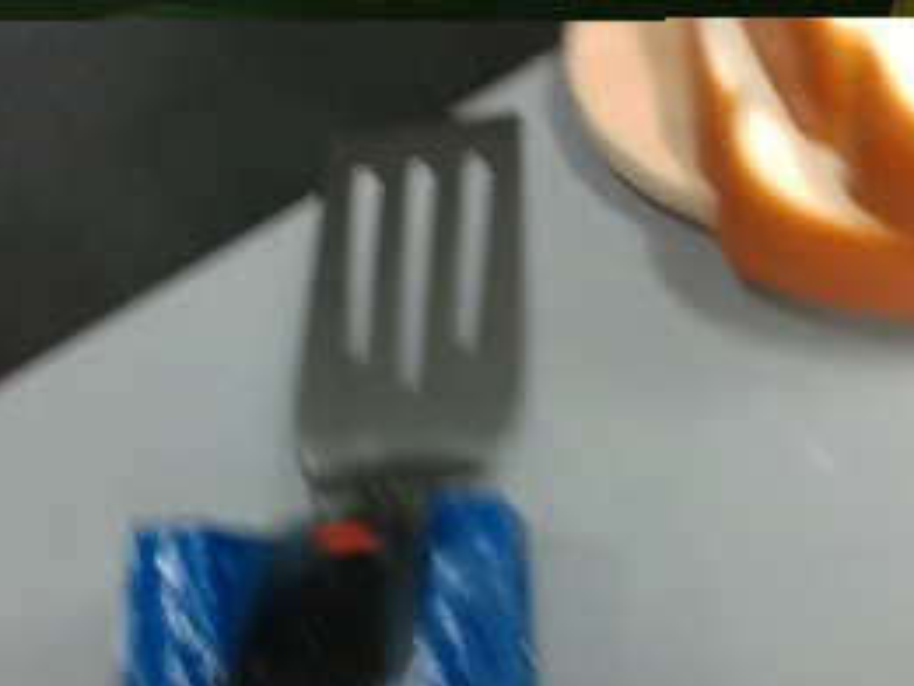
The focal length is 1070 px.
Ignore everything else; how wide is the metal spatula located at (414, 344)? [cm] 4
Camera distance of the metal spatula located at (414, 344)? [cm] 20
